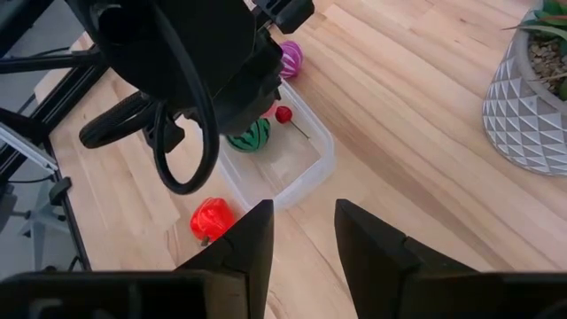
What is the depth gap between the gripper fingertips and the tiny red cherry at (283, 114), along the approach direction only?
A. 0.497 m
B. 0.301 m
B
